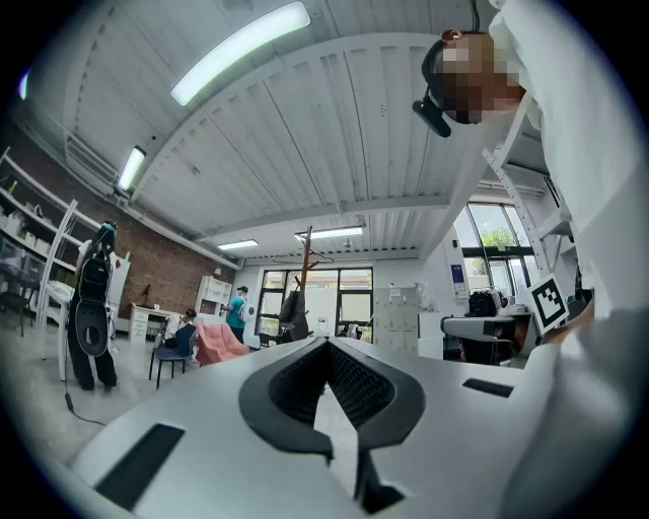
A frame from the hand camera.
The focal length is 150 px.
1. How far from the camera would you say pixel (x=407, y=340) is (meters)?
2.696 meters, roughly.
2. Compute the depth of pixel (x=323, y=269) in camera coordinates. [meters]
Looks like 4.605 meters.
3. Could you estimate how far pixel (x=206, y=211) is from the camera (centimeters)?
About 264.6 centimeters.
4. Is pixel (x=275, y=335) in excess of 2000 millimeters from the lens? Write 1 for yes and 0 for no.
1
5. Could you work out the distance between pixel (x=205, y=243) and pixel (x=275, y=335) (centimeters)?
About 342.1 centimeters apart.
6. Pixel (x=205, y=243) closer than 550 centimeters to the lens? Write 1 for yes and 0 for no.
1
